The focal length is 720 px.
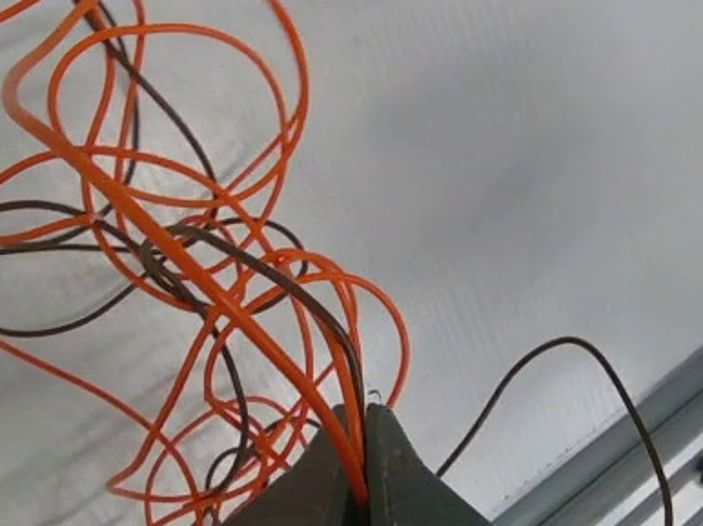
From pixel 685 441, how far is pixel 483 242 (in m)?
0.16

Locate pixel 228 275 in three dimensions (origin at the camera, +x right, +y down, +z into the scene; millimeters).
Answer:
(-41, 5, 238)

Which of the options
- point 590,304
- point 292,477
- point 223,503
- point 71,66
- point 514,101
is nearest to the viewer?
point 292,477

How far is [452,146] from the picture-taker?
27.7 centimetres

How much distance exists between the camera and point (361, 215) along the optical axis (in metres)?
0.26

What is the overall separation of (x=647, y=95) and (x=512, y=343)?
0.13 m

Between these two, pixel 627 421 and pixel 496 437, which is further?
pixel 627 421

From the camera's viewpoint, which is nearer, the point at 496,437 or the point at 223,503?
the point at 223,503

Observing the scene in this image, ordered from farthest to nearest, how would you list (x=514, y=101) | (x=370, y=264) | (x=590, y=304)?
(x=590, y=304), (x=514, y=101), (x=370, y=264)

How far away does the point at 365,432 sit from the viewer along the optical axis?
0.12 metres

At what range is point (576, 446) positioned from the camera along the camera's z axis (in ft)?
1.03

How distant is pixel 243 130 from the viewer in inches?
9.45

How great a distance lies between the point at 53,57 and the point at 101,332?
81mm

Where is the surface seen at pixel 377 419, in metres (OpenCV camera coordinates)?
(0.005, 0.029, 0.131)

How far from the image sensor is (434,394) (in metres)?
0.28

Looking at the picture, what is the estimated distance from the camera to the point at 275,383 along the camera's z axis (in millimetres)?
247

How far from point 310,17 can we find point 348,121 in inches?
1.42

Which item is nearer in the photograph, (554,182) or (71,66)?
(71,66)

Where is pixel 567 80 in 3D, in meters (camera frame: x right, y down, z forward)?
(0.089, -0.075, 0.301)

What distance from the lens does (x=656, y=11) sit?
32.3cm

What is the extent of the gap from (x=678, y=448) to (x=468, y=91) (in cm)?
20.5

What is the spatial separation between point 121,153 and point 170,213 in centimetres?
2.4

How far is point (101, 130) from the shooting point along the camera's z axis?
0.723ft
